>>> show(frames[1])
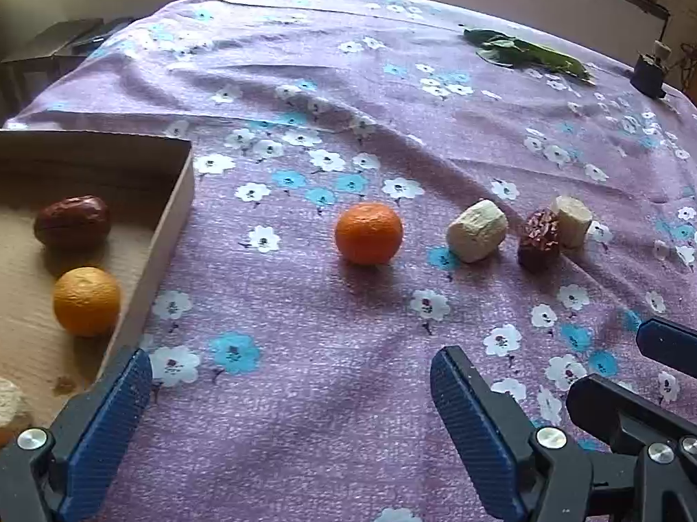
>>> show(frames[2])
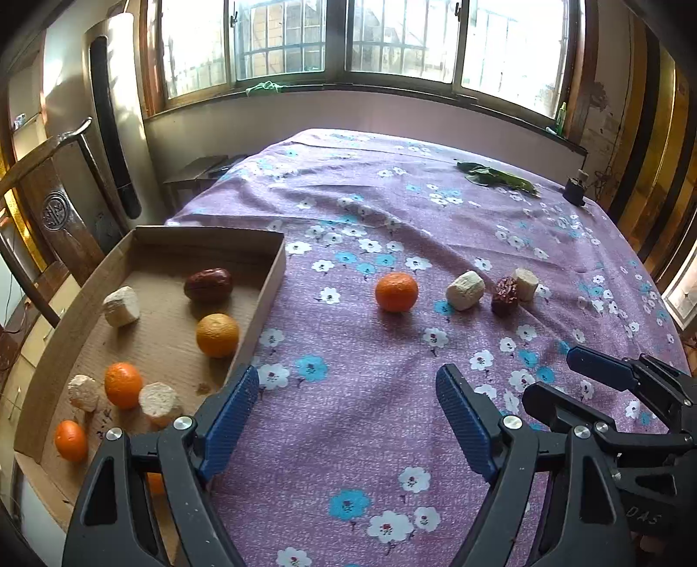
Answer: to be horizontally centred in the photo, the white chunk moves left.
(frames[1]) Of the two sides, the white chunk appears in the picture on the right.
